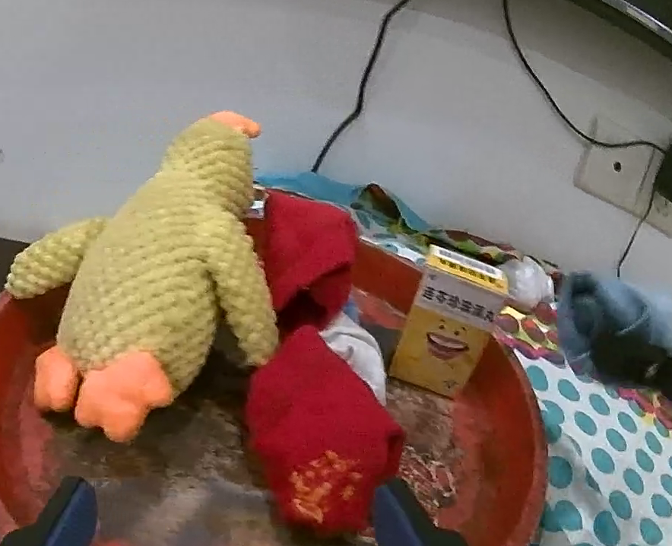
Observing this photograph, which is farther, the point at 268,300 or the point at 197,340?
the point at 268,300

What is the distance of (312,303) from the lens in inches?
9.48

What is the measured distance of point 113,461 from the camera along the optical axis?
18.7 cm

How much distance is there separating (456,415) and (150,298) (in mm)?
197

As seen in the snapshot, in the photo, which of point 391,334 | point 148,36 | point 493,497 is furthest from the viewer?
point 148,36

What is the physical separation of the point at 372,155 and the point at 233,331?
32.8cm

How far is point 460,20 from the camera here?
0.41 meters

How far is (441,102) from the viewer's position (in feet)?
1.49

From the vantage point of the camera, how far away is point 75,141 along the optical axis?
19.90 inches

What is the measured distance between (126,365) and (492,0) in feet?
1.51

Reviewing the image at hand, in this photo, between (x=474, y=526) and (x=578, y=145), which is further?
(x=578, y=145)

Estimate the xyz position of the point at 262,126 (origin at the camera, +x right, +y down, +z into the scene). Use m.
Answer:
(-0.073, -0.160, 0.486)

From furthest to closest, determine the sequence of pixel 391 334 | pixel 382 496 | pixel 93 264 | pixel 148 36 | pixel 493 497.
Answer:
1. pixel 148 36
2. pixel 391 334
3. pixel 493 497
4. pixel 93 264
5. pixel 382 496

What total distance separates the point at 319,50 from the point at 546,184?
10.90 inches

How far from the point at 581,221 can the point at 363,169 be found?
0.853 ft

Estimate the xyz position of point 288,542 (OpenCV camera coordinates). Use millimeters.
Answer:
(-17, 117, 179)

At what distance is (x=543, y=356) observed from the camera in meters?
0.37

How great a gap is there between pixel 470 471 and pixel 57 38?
0.60m

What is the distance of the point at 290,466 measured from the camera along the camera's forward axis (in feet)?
0.59

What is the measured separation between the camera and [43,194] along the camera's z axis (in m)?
0.54

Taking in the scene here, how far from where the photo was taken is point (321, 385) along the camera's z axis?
0.649 ft

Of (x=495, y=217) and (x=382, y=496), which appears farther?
(x=495, y=217)

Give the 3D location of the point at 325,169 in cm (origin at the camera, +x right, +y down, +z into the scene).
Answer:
(-0.8, -11.2, 50.1)
